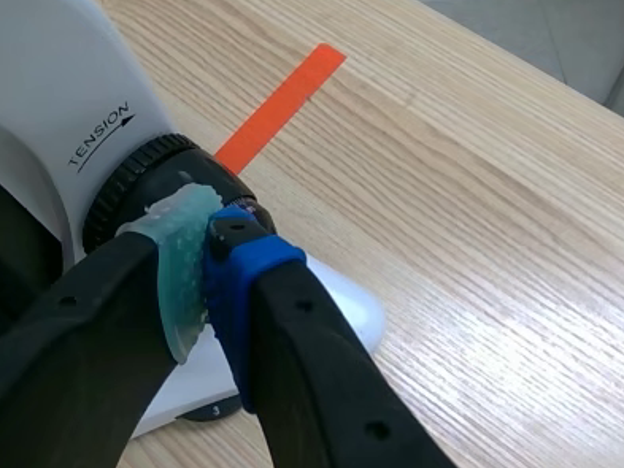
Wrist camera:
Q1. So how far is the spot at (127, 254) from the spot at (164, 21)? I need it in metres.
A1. 0.363 metres

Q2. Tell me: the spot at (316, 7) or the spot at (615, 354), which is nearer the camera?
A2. The spot at (615, 354)

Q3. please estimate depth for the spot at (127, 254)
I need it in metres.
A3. 0.100 metres

